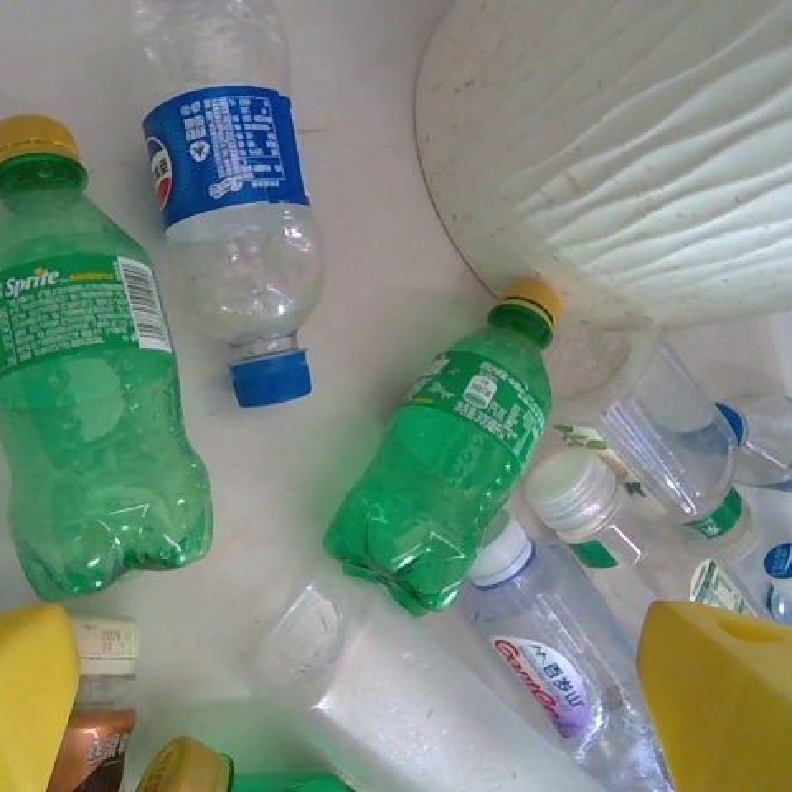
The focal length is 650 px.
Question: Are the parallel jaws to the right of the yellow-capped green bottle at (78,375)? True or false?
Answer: true

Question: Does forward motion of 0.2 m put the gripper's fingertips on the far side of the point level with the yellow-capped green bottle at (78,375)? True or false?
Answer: true

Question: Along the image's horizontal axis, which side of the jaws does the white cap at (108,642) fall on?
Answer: left

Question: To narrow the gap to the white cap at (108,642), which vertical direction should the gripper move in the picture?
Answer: down

